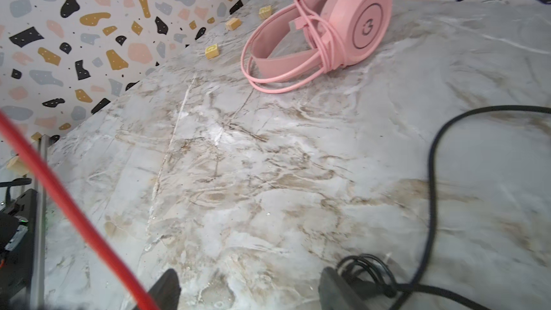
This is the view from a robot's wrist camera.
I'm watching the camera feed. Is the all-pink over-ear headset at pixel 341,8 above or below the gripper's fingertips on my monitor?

The all-pink over-ear headset at pixel 341,8 appears above the gripper's fingertips in the 2D image.

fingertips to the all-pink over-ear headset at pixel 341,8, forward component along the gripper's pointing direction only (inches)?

10.1 inches in the pointing direction.

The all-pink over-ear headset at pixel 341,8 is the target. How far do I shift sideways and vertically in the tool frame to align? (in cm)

It's 11.9 centimetres right and 12.0 centimetres up.

